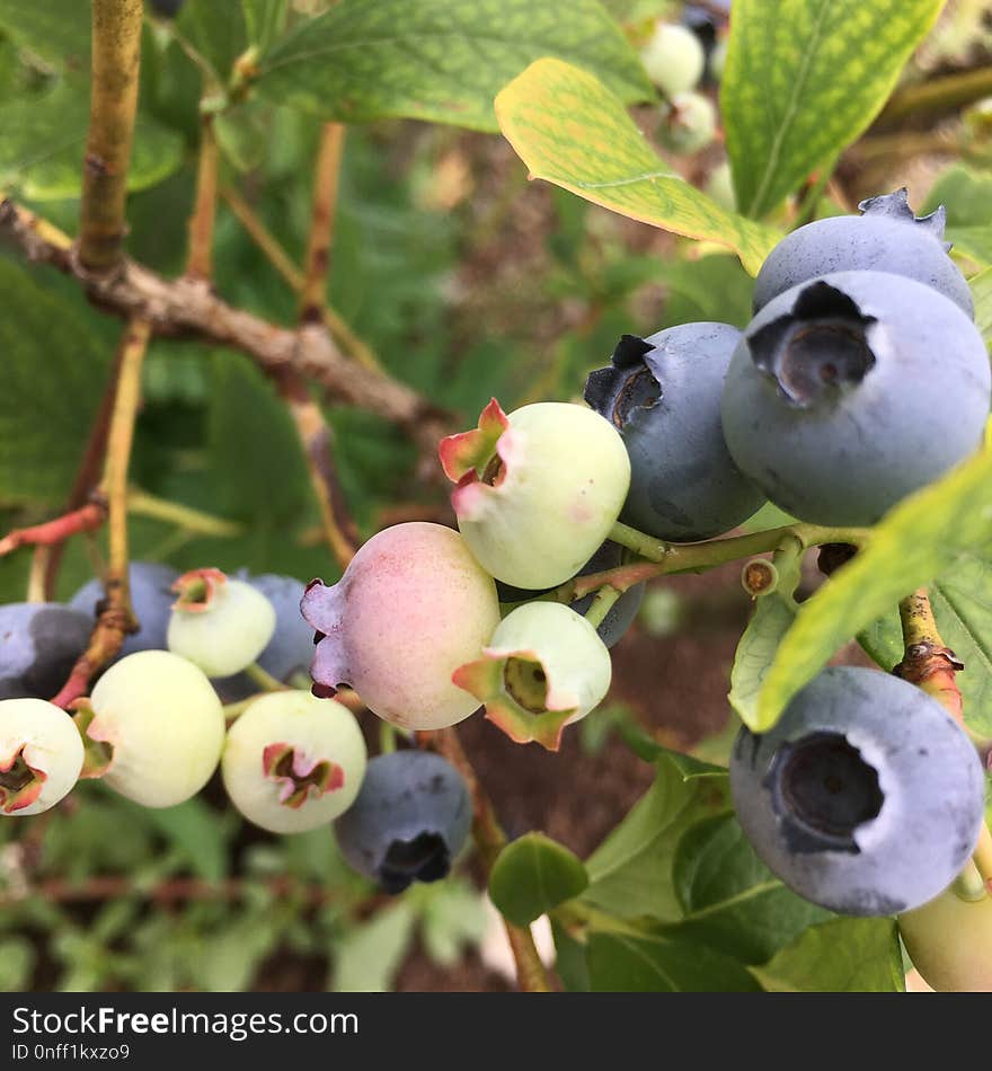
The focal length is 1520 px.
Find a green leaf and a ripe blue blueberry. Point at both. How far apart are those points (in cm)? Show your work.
Green leaf: pixel (611, 158), depth: about 10.7 cm
Ripe blue blueberry: pixel (861, 793), depth: about 9.0 cm
Gap across the image: about 4.4 cm
Depth gap = 10.7 - 9.0 = 1.7 cm
Straight-line distance = sqrt(gap across the image^2 + depth gap^2) = sqrt(4.4^2 + 1.7^2) = 4.7 cm
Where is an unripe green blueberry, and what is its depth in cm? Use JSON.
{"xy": [404, 625], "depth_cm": 9.2}
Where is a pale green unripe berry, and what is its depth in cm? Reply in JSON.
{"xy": [537, 489], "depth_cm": 9.0}
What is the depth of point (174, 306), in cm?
15.9
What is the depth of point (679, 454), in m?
0.096
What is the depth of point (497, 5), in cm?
13.6
